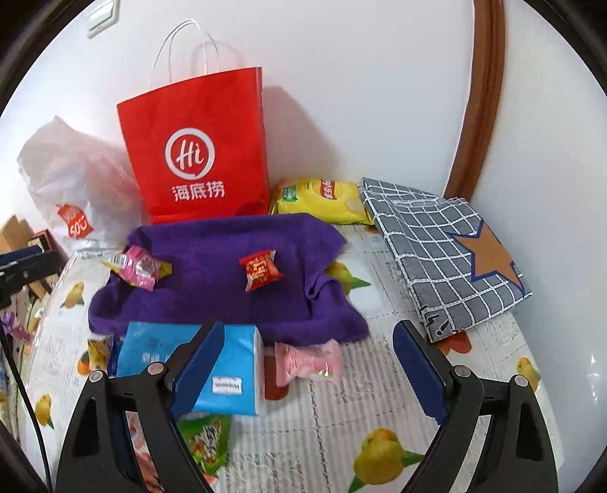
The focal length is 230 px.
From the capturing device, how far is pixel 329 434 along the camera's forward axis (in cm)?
18.4

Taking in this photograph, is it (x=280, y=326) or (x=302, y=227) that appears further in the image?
(x=302, y=227)

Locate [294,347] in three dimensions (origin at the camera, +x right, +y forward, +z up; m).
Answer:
(-0.016, 0.236, -0.095)

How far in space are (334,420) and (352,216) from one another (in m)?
0.325

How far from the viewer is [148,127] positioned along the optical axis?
0.246 metres

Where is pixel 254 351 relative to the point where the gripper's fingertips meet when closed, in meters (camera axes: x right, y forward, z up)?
(-0.050, 0.066, -0.048)

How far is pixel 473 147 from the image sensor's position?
0.401m

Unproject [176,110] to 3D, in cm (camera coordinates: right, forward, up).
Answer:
(-18.6, 24.1, 20.7)

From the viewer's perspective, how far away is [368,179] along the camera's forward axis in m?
0.482

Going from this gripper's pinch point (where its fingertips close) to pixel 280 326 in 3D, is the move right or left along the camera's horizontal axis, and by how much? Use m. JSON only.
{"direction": "left", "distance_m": 0.030}

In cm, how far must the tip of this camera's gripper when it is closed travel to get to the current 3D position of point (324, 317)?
12.2

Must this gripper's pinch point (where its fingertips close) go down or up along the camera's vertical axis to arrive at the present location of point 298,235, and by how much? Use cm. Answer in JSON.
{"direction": "up", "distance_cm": 7.2}

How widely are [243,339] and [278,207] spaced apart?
0.254 metres

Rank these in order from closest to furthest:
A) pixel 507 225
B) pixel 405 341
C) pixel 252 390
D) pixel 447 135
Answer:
1. pixel 405 341
2. pixel 252 390
3. pixel 507 225
4. pixel 447 135

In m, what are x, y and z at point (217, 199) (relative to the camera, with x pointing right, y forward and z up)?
(-0.150, 0.352, 0.096)

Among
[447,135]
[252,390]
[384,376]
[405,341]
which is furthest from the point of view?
[447,135]

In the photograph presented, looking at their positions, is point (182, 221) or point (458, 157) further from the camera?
point (458, 157)

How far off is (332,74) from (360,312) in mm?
412

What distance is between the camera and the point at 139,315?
0.262 m

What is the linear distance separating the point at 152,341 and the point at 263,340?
124mm

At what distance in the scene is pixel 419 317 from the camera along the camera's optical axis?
0.277 m

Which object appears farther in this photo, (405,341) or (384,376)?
(384,376)

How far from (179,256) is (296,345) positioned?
9.81 inches

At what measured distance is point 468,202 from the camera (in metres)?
0.486

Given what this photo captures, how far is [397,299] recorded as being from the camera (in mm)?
306

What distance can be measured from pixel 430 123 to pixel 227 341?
0.552 meters

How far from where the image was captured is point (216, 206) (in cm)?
36.1
